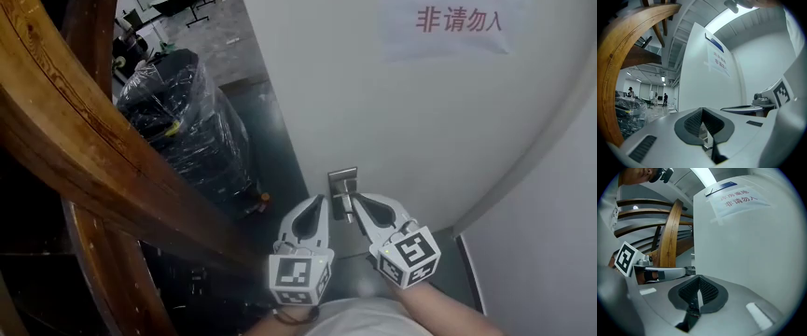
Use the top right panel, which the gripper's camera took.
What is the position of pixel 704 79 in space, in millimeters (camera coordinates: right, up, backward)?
(12, 21, -245)

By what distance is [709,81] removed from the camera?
264 mm

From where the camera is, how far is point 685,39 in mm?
849

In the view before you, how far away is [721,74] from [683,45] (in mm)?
1199

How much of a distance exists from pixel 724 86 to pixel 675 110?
3345 mm

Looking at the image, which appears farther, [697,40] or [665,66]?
[665,66]

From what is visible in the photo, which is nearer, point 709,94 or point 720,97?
point 709,94

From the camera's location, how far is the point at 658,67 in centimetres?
164.0

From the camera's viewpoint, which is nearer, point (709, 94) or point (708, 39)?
point (709, 94)

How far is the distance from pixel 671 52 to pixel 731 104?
2.045 meters

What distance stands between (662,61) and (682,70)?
6.224 ft

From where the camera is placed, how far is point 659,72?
225.1 centimetres

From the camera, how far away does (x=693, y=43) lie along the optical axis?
0.245 meters

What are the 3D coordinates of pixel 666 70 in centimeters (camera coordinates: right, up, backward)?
(-158.5, 59.0, -186.9)

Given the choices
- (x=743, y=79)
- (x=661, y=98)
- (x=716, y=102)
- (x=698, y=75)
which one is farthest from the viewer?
(x=661, y=98)

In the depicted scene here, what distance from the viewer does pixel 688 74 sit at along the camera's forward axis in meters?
0.195

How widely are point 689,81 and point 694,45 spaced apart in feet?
0.736

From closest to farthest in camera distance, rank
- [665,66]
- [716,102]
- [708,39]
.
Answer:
[716,102], [708,39], [665,66]

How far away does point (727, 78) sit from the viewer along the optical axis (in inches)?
15.93

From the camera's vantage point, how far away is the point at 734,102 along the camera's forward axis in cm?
44.5

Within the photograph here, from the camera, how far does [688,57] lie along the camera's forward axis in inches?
8.26

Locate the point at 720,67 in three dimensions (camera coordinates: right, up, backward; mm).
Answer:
(144, 130, -369)

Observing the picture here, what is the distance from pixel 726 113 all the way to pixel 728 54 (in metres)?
0.794
